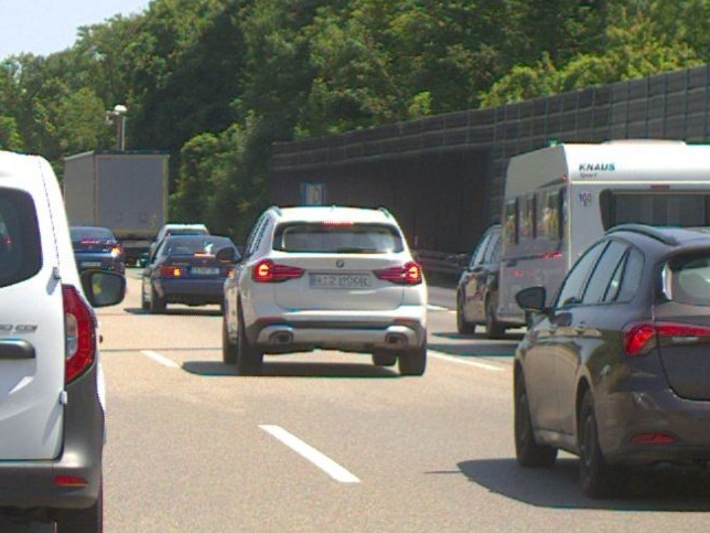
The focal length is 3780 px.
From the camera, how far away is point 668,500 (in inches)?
782

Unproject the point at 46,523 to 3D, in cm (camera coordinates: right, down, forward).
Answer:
(-123, 102, 1504)

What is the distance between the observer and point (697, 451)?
19.2 metres

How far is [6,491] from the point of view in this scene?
14998mm

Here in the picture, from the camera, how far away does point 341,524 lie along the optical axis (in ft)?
61.8

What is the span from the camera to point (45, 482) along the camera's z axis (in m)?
15.0

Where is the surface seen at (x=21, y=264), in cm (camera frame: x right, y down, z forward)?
(-133, -1, 1504)

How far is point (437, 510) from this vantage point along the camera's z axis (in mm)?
19930

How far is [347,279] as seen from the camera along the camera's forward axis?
119 feet

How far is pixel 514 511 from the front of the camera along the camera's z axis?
2002 centimetres

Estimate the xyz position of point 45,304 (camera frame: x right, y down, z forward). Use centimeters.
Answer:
(-124, 15, 1511)

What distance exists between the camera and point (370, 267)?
36.4m
